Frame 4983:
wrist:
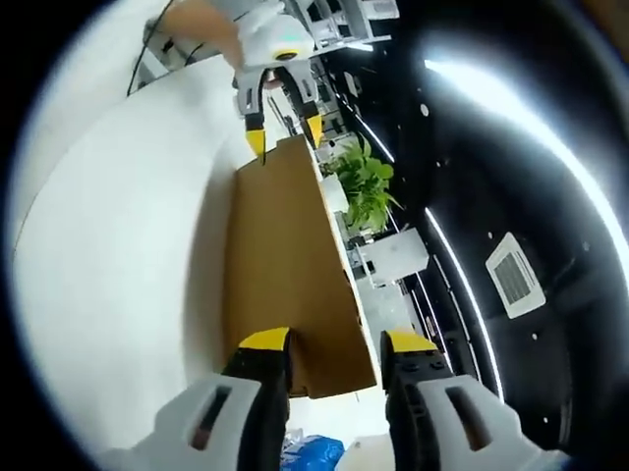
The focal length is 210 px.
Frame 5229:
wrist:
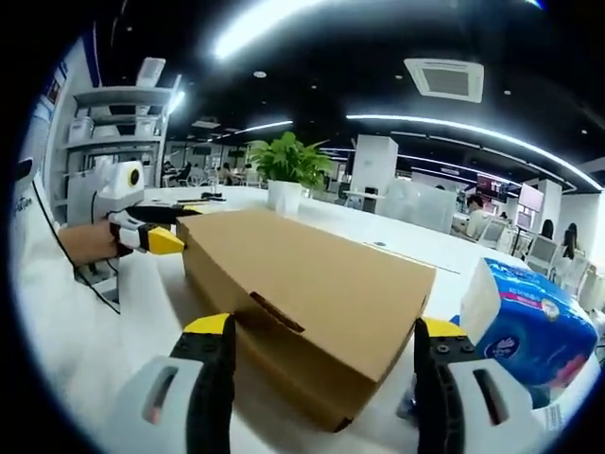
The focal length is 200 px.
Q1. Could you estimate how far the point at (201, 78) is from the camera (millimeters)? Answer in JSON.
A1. {"estimate_mm": 2272}

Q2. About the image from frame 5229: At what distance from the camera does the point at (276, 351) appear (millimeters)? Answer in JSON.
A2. {"estimate_mm": 99}

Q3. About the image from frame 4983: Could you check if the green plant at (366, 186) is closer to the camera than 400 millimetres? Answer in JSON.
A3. {"estimate": false}

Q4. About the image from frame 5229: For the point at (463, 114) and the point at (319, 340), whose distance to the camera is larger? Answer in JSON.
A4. {"estimate": "point at (463, 114)"}

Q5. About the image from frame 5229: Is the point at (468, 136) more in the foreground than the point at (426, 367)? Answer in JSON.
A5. {"estimate": false}

